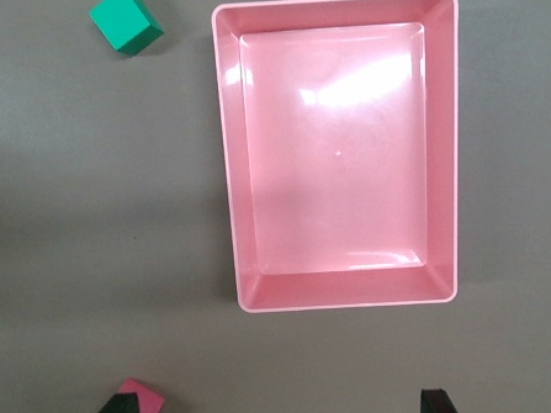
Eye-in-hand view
Input: If I'm looking through this camera, how far away is the green cube @ 125,21 (centimetres)? No need to be exact.
Output: About 54cm.
Input: camera to the tray @ 229,173 distance pls
Report lengths in centimetres. No need to be exact.
Output: About 51cm.
Input: what's the real distance the tray @ 229,173 to the green cube @ 125,21
Report lengths in centimetres. No need to be exact.
Output: About 20cm.
